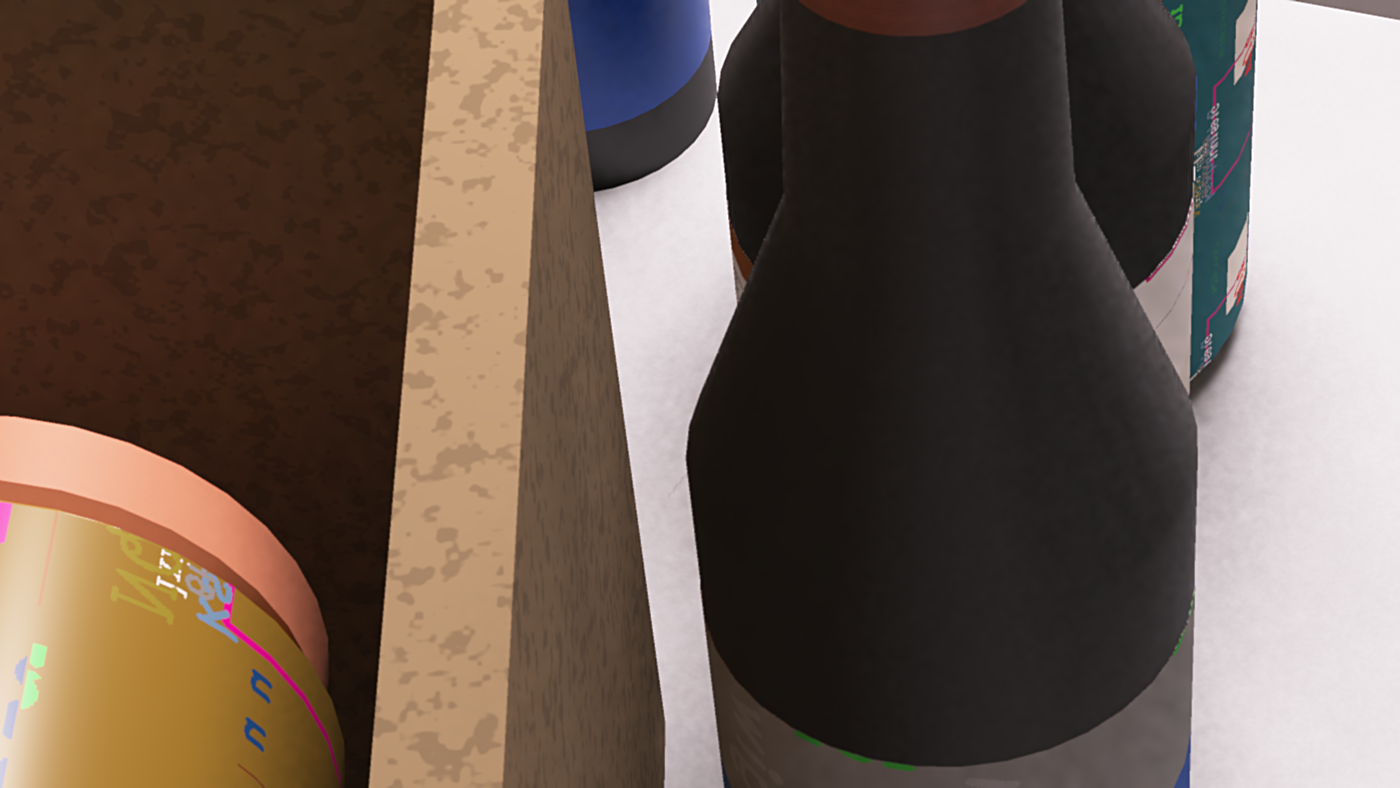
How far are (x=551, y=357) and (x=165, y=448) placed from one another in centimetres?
10.5

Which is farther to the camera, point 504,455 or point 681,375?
point 681,375

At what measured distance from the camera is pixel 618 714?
50.3 centimetres

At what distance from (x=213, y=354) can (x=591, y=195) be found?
5.7cm

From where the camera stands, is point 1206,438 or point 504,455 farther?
point 1206,438

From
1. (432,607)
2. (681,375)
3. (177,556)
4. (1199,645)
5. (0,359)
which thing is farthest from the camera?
(681,375)

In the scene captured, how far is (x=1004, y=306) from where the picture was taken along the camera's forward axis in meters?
0.400

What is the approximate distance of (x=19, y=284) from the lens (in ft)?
1.638

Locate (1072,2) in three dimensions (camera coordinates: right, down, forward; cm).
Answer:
(4.8, -5.0, 47.7)

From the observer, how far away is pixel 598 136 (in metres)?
0.664

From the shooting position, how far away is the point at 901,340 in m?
0.400

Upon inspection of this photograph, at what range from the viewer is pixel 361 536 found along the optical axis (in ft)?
1.758

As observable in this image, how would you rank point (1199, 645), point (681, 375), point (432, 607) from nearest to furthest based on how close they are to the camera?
point (432, 607) → point (1199, 645) → point (681, 375)

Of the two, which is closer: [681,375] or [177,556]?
[177,556]

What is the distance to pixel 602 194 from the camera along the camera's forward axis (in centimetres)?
67.3

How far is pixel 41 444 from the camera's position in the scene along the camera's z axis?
17.92 inches

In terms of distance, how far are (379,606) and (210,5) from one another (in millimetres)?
116

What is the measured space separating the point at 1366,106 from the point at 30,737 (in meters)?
0.334

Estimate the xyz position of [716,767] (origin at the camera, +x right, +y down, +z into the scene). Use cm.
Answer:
(0.3, 5.8, 58.1)

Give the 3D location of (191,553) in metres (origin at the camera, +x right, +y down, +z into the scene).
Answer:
(-0.062, 0.020, 0.456)

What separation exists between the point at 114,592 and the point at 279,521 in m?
0.096

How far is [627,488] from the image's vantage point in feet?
1.760

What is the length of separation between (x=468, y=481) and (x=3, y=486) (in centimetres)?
8.1
